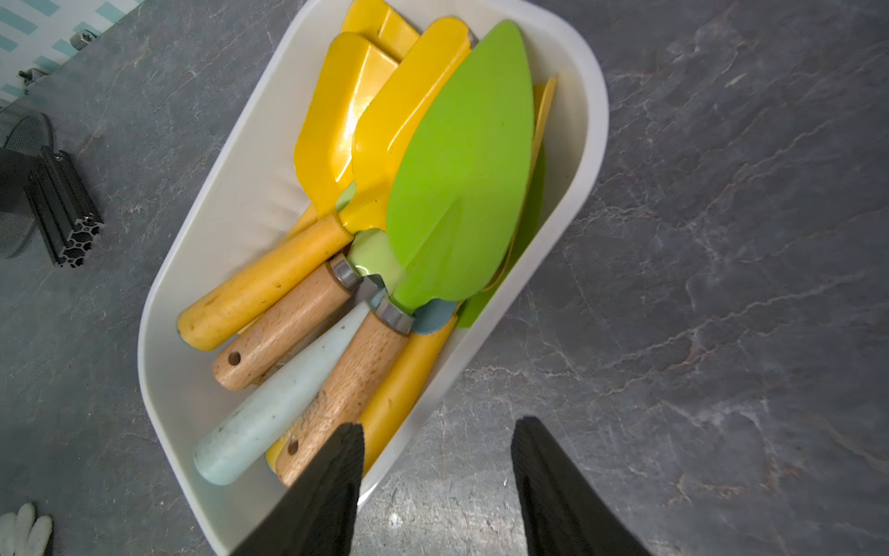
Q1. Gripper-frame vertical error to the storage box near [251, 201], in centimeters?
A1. Shift 3.9 cm up.

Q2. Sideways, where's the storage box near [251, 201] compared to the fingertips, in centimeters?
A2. I'd say 11.3 cm to the left.

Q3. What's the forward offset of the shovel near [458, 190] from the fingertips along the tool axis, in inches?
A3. About 2.8 in along the axis.

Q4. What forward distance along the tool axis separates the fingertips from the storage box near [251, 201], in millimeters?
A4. About 120 mm along the axis.

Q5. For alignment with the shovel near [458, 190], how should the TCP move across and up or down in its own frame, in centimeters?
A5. You'd move 0.8 cm to the right and 5.7 cm up.

